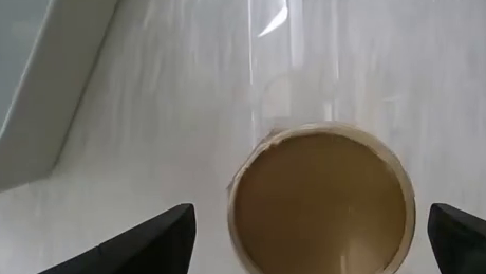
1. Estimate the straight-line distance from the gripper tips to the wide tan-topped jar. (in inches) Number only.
0.2
